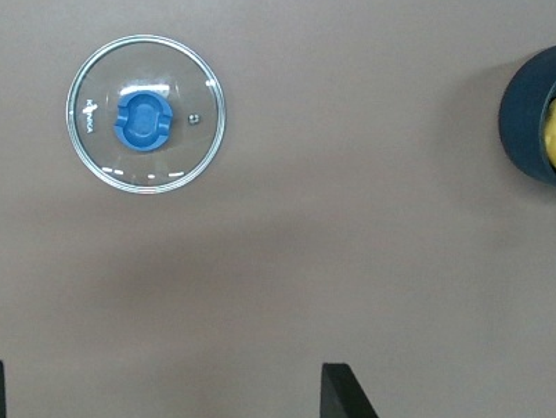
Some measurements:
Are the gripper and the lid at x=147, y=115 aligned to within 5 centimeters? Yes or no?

No

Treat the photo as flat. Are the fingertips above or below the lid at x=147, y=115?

Below

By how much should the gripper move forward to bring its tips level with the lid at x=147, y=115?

37.4 centimeters

